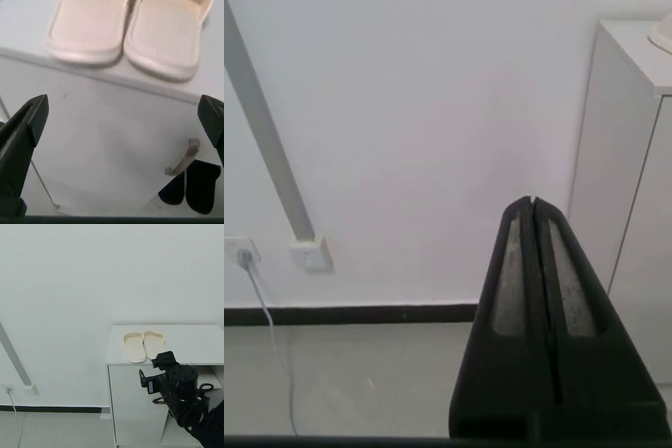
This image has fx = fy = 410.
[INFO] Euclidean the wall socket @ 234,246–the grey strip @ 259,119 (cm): 33
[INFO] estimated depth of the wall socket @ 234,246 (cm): 91
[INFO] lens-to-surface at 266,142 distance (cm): 72
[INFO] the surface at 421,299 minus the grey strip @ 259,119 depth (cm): 28
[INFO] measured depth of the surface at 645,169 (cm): 42
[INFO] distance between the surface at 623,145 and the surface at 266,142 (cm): 57
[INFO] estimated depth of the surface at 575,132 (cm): 69
